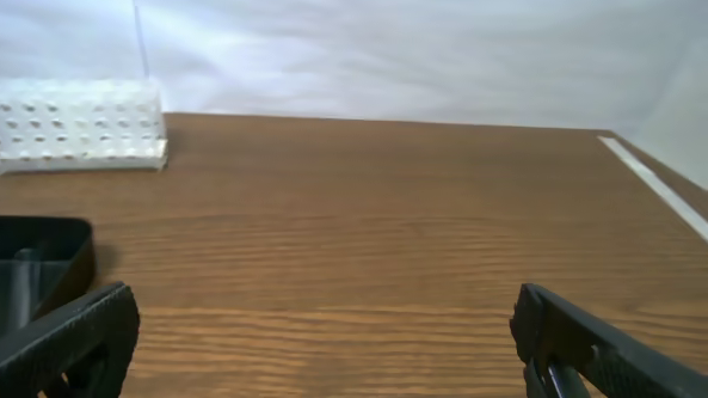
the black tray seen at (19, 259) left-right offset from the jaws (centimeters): 26.3 to the left
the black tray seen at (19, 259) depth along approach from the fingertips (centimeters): 14.7
